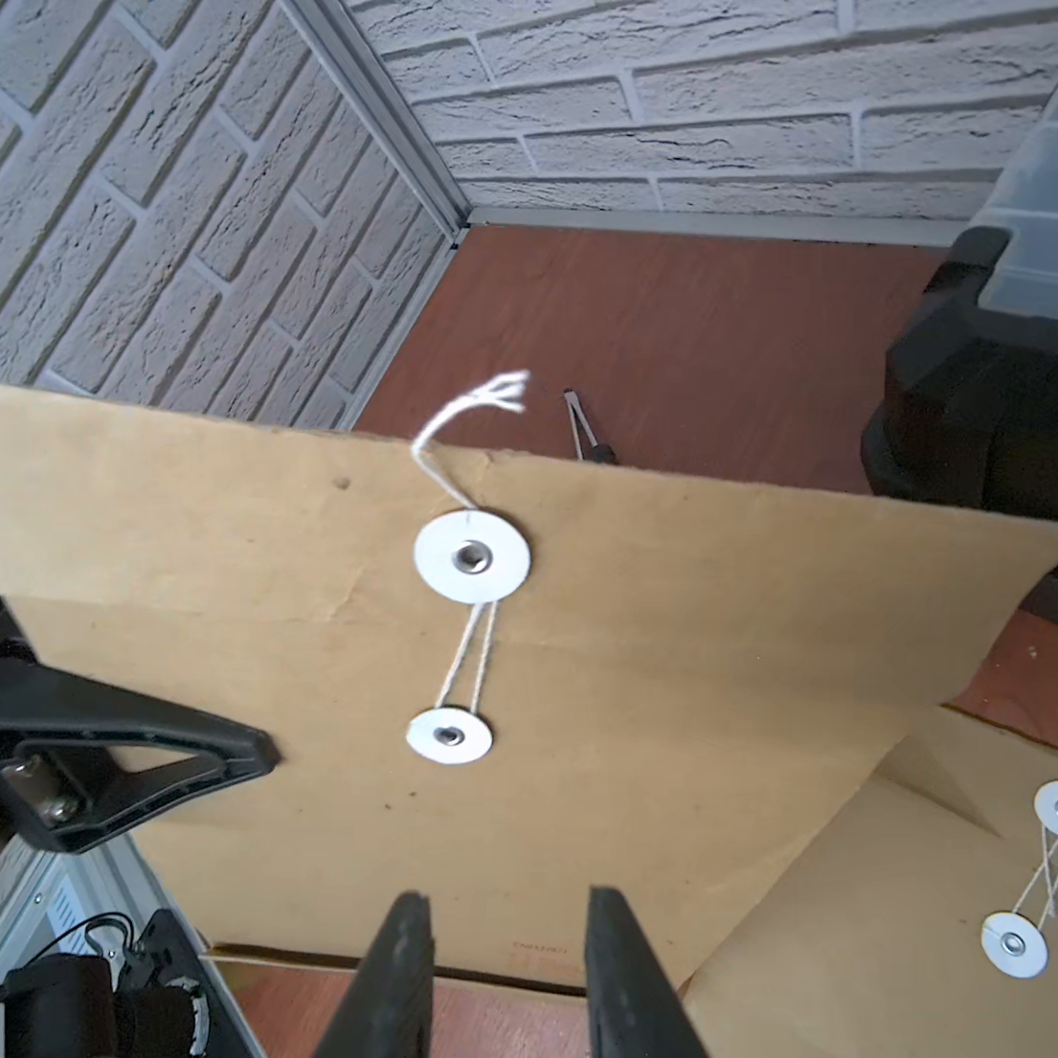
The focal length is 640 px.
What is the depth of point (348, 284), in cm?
72.4
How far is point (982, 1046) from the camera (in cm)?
28.7
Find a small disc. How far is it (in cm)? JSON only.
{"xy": [447, 731], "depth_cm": 18.1}
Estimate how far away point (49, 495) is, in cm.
13.7
